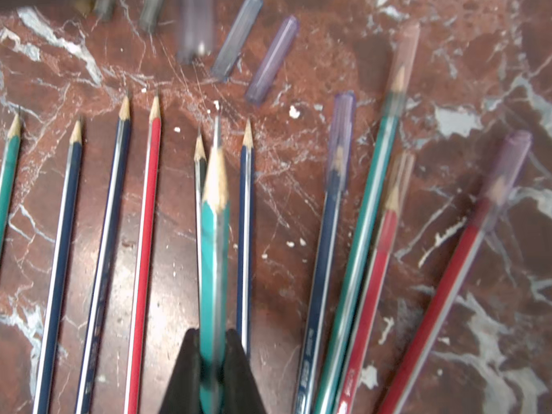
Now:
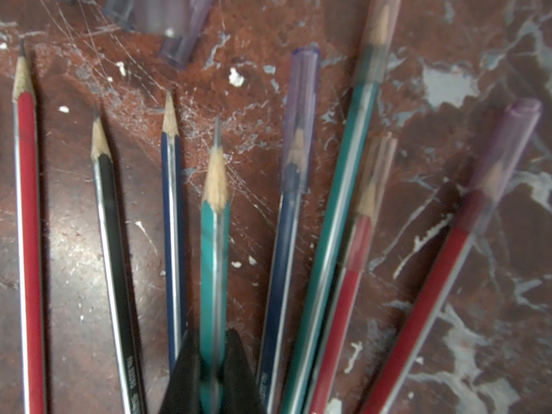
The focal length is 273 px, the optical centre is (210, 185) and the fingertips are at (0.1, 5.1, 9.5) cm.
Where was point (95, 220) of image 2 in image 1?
[191, 204]
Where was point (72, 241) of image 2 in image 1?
[174, 217]
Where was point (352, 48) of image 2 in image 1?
[379, 94]
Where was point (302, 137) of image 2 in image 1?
[341, 152]
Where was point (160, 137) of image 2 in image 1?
[240, 149]
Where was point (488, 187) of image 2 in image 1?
[493, 195]
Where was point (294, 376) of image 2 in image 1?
[334, 340]
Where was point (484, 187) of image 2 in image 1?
[490, 195]
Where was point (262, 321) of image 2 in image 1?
[309, 291]
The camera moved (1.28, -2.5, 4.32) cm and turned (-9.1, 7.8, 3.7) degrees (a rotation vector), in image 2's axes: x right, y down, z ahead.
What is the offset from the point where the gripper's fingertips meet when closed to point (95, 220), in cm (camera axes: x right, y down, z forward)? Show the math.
In image 1: (191, 204)
Lens distortion: small
Without the rotation = (191, 204) rotated by (9.1, -7.8, -3.7) degrees = (153, 163)
Shift in x = 153 - 95 = 58 px
Pixels from centre = 153 - 210 = -57 px
Depth = (focal length · move right - pixels from centre · move ahead) / shift = (273 · 1.28 - (-57) · 4.32) / 58 = (349.44 - (-246.24)) / 58 = 595.68 / 58 = 10.3 cm
Right of the camera = (x - centre x) · depth / focal length = (95 - 210) · 10.3 / 273 = -4.3 cm
Down from the camera = (y - centre y) · depth / focal length = (220 - 185) · 10.3 / 273 = 1.3 cm
From the fingertips = (right, down, depth) - fingertips = (-4.3, 1.3, 10.3) - (0.1, 5.1, 9.5) = (-4.4, -3.8, 0.8) cm
Between the fingers? no
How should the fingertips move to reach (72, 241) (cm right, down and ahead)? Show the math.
In image 1: (174, 217)
Lens distortion: small
Without the rotation = (174, 217) rotated by (9.1, -7.8, -3.7) degrees = (136, 177)
Shift in x = 136 - 72 = 64 px
Pixels from centre = 136 - 210 = -74 px
Depth = (focal length · move right - pixels from centre · move ahead) / shift = (273 · 1.28 - (-74) · 4.32) / 64 = (349.44 - (-319.68)) / 64 = 669.12 / 64 = 10.5 cm
Right of the camera ≈ -5.3 cm
Down from the camera ≈ 2.0 cm
From the fingertips = (right, down, depth) - fingertips = (-5.3, 2.0, 10.5) - (0.1, 5.1, 9.5) = (-5.4, -3.1, 1.0) cm
Between the fingers? no
